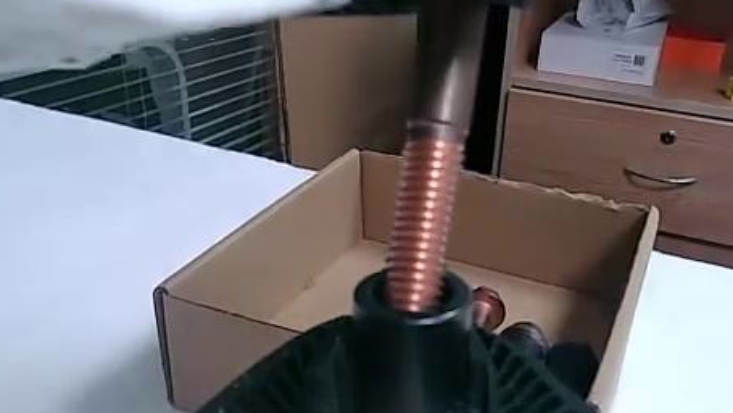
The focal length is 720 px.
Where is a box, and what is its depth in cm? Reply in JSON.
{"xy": [622, 57], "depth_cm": 110.6}
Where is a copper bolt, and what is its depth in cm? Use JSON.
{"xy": [490, 310], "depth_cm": 30.8}
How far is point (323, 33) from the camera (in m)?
1.187
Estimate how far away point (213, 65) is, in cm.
107.9
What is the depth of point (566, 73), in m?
1.144
